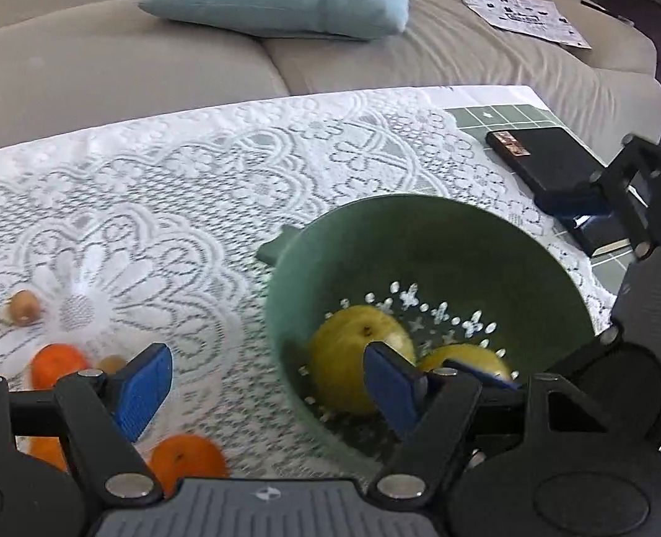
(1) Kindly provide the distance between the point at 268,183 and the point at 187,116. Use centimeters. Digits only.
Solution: 16.8
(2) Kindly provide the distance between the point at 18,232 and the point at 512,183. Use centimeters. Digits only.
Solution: 51.2
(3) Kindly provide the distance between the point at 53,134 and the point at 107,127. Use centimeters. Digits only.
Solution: 7.7
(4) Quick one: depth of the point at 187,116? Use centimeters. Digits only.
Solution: 51.4
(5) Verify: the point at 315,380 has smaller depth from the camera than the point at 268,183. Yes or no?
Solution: Yes.
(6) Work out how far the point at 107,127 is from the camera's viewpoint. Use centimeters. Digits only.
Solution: 49.0
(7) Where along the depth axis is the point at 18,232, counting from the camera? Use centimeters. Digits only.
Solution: 36.3
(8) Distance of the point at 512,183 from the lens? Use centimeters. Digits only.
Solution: 47.9
